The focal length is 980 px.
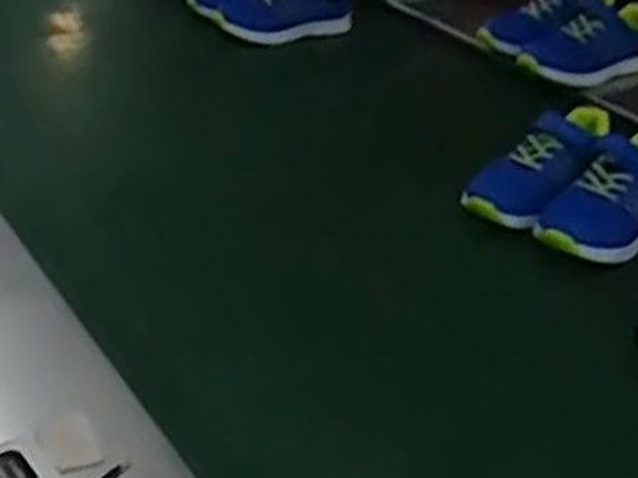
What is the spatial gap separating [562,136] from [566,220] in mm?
102

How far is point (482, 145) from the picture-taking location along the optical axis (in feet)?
4.048

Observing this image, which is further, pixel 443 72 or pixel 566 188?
pixel 443 72

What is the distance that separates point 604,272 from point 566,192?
0.088 metres

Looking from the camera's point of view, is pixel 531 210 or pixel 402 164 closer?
pixel 531 210

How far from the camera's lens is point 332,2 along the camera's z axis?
1.447m

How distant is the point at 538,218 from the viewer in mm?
990

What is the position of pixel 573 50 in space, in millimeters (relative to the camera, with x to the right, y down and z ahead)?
(325, -242, 1304)

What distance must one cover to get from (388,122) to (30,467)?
2.494 ft

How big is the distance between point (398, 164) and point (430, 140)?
5.1 cm

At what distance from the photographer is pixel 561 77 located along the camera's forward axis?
129.6cm

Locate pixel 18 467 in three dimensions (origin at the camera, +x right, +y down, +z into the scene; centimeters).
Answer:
(-19.0, 14.5, 60.7)

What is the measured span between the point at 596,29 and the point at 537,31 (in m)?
0.077

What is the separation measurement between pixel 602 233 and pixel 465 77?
14.39 inches

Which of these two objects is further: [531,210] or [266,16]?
[266,16]

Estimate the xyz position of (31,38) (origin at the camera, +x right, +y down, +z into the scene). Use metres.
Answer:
(-0.485, -0.340, 1.629)

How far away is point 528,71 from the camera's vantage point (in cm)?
127.8

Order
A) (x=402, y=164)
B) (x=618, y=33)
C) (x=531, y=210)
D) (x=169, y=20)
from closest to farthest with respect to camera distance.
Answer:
1. (x=531, y=210)
2. (x=402, y=164)
3. (x=618, y=33)
4. (x=169, y=20)

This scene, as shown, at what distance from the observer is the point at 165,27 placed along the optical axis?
59.92 inches

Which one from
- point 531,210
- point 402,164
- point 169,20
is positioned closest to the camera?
point 531,210

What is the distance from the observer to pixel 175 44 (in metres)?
1.508

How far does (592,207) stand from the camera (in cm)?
98.6

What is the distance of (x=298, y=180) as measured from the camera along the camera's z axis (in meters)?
1.245
